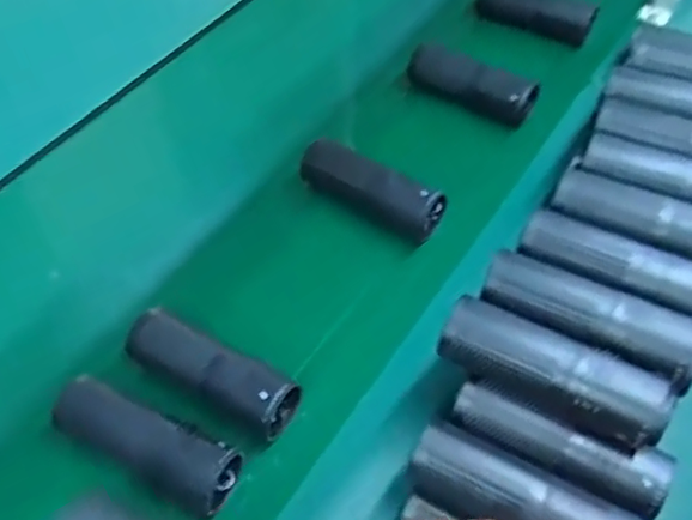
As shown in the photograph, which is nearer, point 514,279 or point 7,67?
point 514,279

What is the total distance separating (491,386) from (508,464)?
0.06 meters

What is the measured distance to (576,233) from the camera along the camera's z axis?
589mm

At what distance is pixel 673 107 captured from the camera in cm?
68.3

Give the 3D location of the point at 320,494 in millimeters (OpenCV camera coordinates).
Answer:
(-23, 210, 623)

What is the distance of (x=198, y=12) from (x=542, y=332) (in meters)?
0.79

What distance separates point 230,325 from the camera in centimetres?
69.8

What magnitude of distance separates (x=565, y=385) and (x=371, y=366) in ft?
0.69

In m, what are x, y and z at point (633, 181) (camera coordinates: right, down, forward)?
(0.260, -0.071, 0.627)

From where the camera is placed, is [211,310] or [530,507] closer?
[530,507]

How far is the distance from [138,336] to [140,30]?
0.61 meters

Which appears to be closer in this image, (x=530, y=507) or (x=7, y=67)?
(x=530, y=507)

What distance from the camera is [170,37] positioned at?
3.478ft

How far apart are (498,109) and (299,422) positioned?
46.2 centimetres

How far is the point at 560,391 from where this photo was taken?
509mm

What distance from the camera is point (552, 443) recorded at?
52.7 cm

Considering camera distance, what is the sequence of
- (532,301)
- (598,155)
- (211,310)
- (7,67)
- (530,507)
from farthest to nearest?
1. (7,67)
2. (211,310)
3. (598,155)
4. (532,301)
5. (530,507)

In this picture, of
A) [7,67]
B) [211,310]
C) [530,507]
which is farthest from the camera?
[7,67]

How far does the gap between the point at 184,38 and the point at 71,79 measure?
0.599ft

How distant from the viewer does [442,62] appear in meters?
0.85

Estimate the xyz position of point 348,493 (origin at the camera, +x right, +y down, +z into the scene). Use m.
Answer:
(0.003, 0.210, 0.627)

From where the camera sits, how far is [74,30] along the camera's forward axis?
109.2cm

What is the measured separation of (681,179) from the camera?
0.62m
